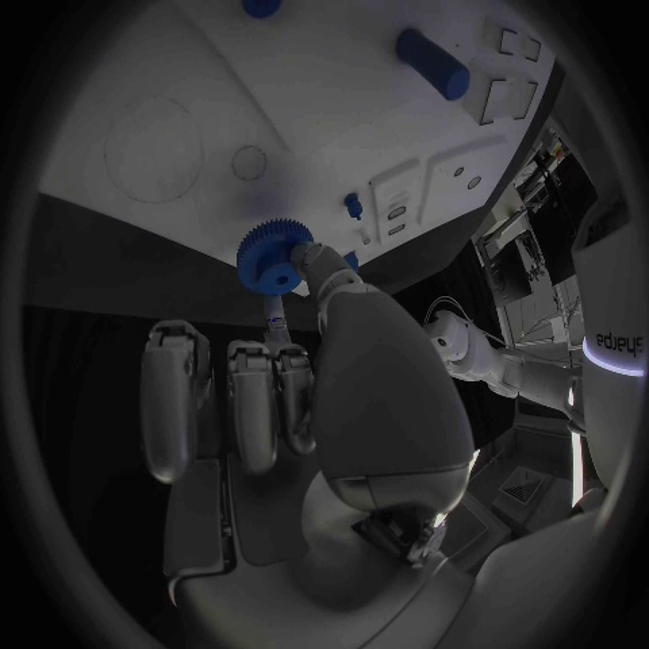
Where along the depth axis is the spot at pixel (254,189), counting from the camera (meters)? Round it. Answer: 0.12 m
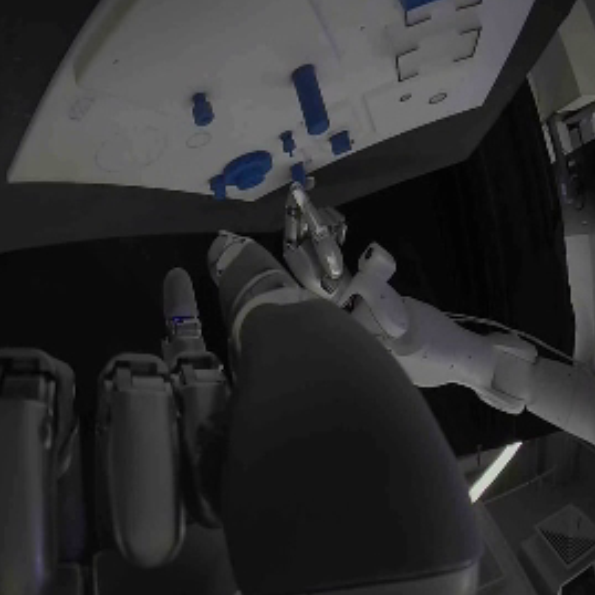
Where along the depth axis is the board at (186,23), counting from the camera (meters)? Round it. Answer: 0.11 m
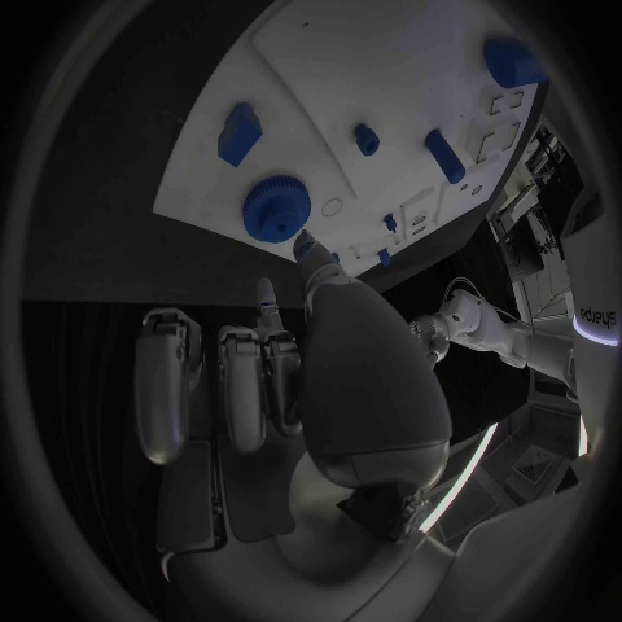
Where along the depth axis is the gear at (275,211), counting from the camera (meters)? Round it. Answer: 0.13 m
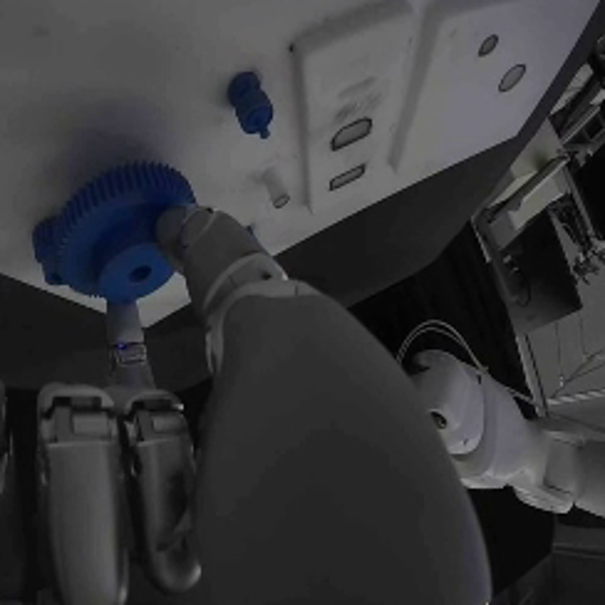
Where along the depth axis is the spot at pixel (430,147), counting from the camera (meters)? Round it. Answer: 0.23 m
